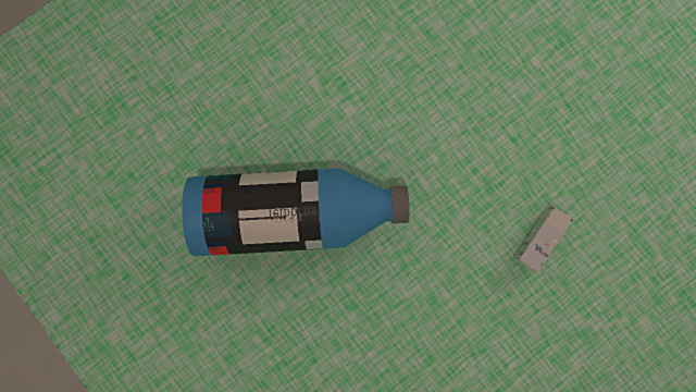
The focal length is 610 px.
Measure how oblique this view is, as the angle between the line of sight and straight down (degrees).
3
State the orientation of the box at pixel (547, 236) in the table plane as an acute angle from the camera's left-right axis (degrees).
56
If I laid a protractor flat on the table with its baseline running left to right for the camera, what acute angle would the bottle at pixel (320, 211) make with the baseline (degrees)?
3
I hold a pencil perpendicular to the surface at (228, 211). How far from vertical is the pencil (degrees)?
1
